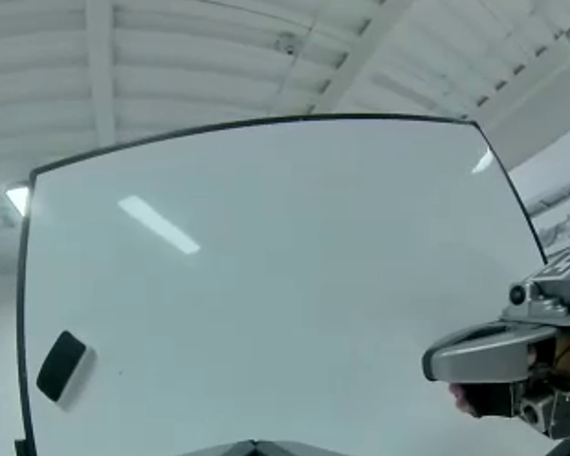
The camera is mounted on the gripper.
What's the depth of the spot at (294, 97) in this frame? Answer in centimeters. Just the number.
215.3

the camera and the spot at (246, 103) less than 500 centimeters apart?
Yes.

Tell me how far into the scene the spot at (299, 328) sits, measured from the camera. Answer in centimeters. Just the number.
44.0

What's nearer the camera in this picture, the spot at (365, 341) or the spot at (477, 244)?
spot at (365, 341)

